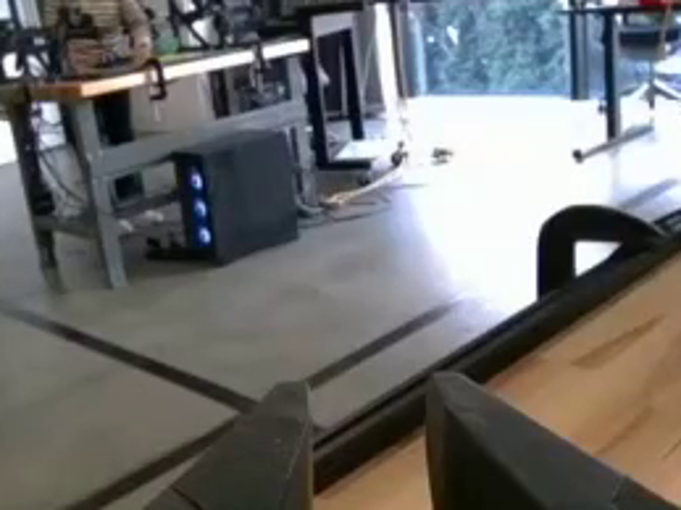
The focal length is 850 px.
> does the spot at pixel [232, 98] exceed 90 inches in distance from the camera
yes
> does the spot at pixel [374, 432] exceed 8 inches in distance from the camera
yes
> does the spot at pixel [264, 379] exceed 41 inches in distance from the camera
yes
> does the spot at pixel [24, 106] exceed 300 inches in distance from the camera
no
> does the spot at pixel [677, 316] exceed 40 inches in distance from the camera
no
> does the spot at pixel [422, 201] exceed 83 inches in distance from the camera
yes
